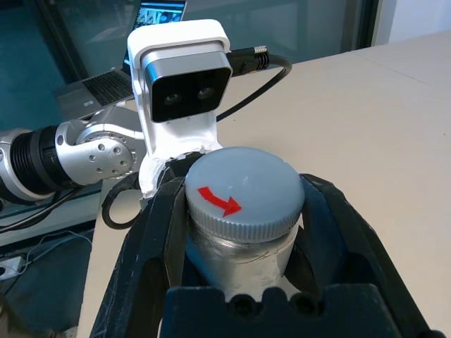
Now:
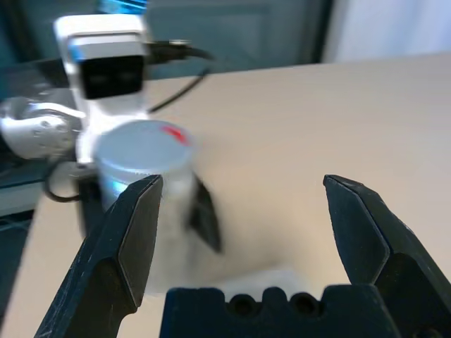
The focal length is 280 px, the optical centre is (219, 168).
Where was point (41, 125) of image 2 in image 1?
[98, 149]
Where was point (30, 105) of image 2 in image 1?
[87, 128]
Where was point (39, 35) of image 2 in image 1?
[86, 56]
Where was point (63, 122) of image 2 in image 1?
[120, 144]
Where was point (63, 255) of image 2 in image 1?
hidden
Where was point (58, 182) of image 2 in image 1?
[115, 202]
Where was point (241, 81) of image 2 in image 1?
[289, 77]
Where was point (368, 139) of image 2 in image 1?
out of view
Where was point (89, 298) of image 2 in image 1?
on the gripper
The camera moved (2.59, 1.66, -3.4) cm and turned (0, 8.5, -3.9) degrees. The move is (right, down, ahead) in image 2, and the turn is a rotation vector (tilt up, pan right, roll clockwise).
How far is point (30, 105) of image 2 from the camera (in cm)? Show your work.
In image 1: (87, 128)
Lens distortion: small
Corrected for the turn = (87, 128) rotated by (0, -8.5, 3.9) degrees = (35, 113)
Disparity in y = 113 − 105 = 8 px, too small to triangulate
Estimated depth ≈ 25.5 cm
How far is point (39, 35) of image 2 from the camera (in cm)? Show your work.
In image 1: (86, 56)
Lens distortion: small
Corrected for the turn = (86, 56) rotated by (0, -8.5, 3.9) degrees = (40, 35)
Disparity in x = 40 − 39 = 1 px, too small to triangulate
Estimated depth ≈ 102.2 cm
